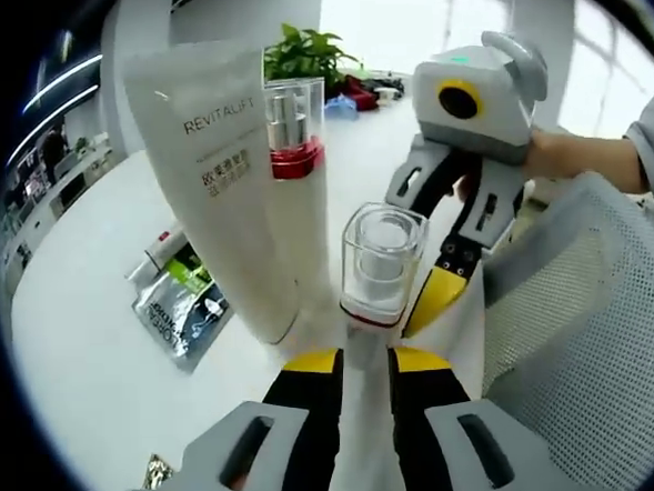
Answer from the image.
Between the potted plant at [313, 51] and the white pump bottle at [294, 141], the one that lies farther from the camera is the potted plant.
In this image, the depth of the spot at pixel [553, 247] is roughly 14.0 centimeters.
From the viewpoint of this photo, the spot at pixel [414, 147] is 15.5 centimeters away.
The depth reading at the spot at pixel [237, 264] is 9.1 centimeters.
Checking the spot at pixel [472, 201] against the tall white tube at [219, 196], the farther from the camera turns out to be the spot at pixel [472, 201].
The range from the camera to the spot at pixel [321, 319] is 18.7 centimeters.
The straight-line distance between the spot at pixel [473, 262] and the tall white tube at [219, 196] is 12.5 centimeters.
